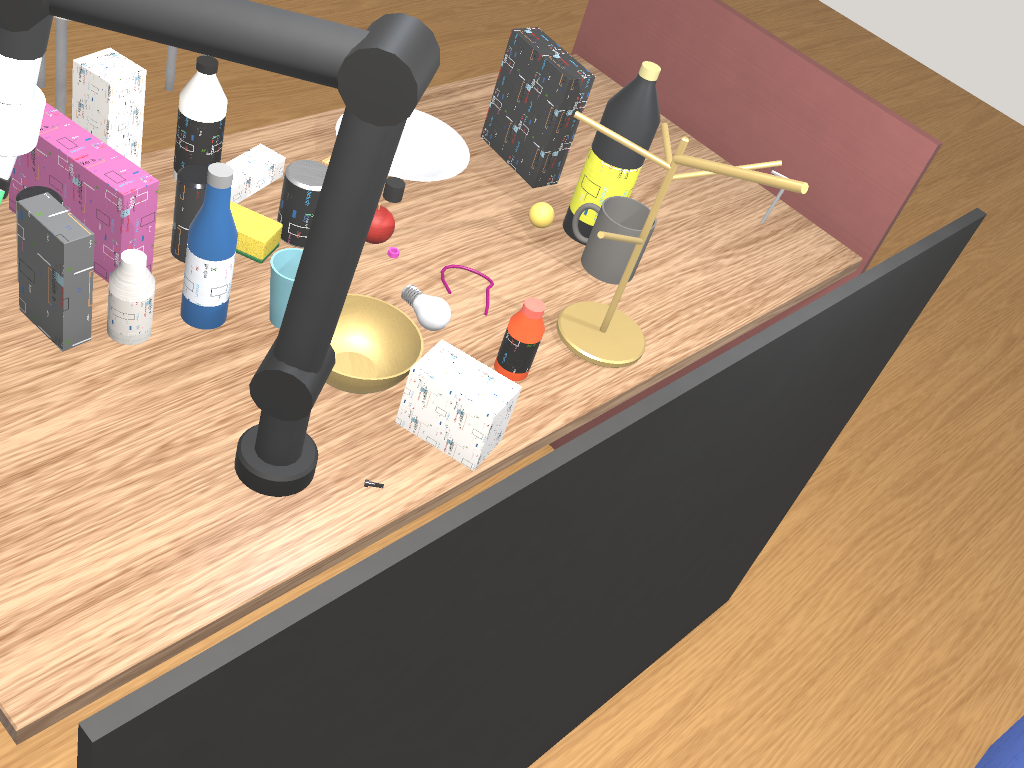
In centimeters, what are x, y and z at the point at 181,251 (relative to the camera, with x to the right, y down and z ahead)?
(-45.4, -18.2, 155.4)

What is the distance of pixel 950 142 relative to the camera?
495.4 cm

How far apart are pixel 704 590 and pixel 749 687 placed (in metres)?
0.314

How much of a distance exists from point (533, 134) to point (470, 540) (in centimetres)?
96.6

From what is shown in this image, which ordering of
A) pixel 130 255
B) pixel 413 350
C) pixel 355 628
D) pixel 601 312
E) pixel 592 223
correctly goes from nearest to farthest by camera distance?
pixel 355 628
pixel 130 255
pixel 413 350
pixel 601 312
pixel 592 223

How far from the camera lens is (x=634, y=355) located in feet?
5.490

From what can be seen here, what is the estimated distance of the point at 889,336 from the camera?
200.9cm

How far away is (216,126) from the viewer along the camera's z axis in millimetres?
1638

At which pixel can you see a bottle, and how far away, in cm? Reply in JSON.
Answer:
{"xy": [612, 158], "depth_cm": 176.6}

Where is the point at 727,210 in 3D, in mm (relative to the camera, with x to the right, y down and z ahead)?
(398, -320, 2087)

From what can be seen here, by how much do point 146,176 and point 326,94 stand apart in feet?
8.188

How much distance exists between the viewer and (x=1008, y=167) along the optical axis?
4.929 m

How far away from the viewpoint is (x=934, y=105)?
5.210 meters

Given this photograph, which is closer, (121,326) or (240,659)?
(240,659)

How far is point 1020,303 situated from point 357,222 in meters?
3.602

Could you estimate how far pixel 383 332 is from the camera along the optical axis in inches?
60.47

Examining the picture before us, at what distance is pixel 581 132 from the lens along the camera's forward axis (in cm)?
215.1

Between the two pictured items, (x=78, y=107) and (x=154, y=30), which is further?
(x=78, y=107)
